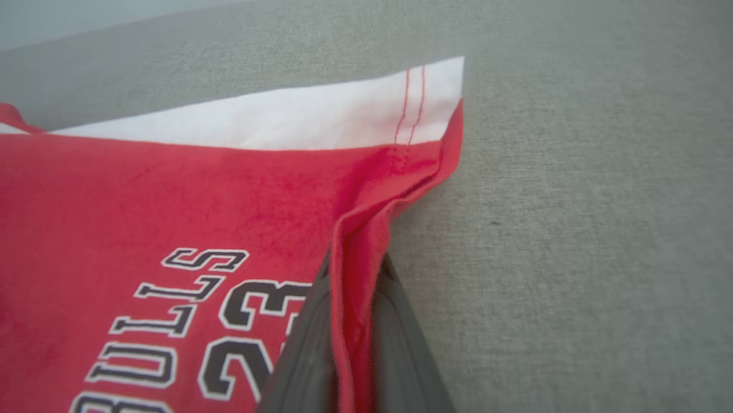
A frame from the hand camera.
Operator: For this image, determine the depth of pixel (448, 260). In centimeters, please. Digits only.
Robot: 9.3
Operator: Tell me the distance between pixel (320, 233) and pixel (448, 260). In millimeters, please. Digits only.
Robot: 44
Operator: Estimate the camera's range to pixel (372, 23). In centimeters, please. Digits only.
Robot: 16.8
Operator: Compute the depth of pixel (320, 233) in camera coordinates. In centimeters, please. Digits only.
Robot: 9.7
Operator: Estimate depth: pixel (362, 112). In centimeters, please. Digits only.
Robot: 12.4
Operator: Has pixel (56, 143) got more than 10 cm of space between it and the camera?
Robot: Yes
